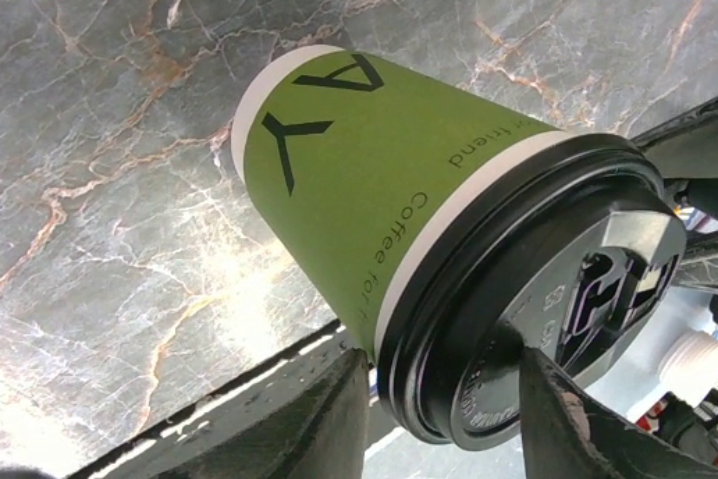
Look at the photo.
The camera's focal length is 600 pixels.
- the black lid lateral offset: 2.2 centimetres right
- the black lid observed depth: 12.5 centimetres
